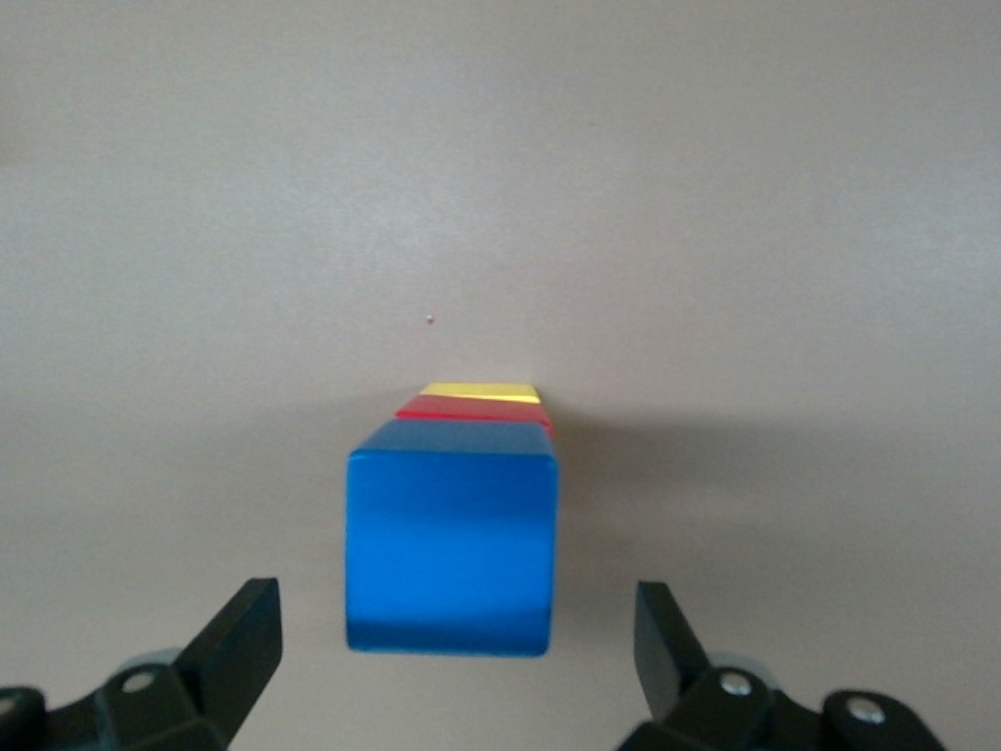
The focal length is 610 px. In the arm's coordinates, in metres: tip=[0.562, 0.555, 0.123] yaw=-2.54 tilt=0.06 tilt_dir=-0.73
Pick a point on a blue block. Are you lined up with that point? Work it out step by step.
Blue block: at (451, 540)
Going straight down, the gripper lands at: (464, 598)
Error right in the image ≈ 0.000 m
Error up in the image ≈ 0.024 m
Image right, in the arm's axes = (cos(yaw), sin(yaw)) = (cos(-2.54), sin(-2.54)) = (-0.824, -0.566)
Image up, in the arm's axes = (-sin(yaw), cos(yaw)) = (0.566, -0.824)
Move = error right × image right + error up × image up = 0.000 × (-0.824, -0.566) + 0.024 × (0.566, -0.824) = (0.014, -0.020) m
New position = tip + move = (0.562, 0.555) + (0.014, -0.020) = (0.576, 0.535) m
Length of the move = √(0.014² + (-0.020)²) = 0.024 m
Lined up (within 0.02 m)? 0.024 ≥ 0.02, so no
